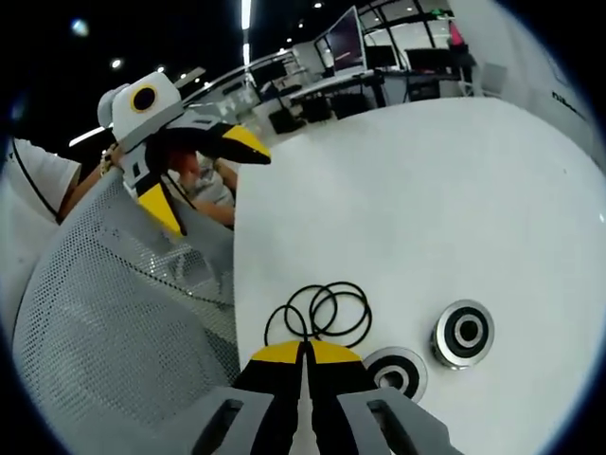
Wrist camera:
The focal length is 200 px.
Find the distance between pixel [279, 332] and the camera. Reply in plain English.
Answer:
The scene depth at pixel [279, 332] is 141 millimetres.
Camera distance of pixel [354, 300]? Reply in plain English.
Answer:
Along the camera's viewing axis, pixel [354, 300] is 139 millimetres out.
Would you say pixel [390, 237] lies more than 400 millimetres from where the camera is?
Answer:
no
